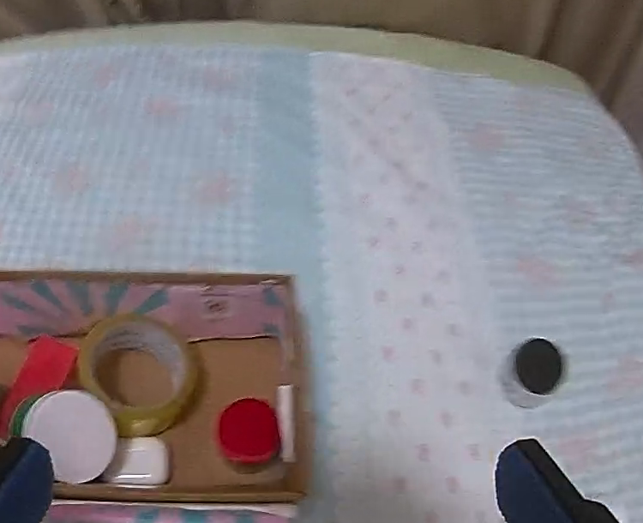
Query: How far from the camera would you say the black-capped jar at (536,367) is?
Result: 43.2 centimeters
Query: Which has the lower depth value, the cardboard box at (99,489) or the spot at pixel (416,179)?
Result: the cardboard box at (99,489)
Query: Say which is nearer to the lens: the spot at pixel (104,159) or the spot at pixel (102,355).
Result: the spot at pixel (102,355)
